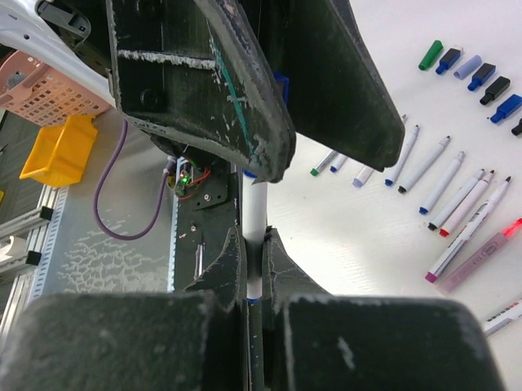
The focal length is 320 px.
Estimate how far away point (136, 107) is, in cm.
11.9
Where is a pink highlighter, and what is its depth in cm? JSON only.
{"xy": [495, 243], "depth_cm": 30.0}
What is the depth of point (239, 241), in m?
0.121
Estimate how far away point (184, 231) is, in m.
0.506
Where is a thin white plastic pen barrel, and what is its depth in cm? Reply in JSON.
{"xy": [450, 207], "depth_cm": 33.4}
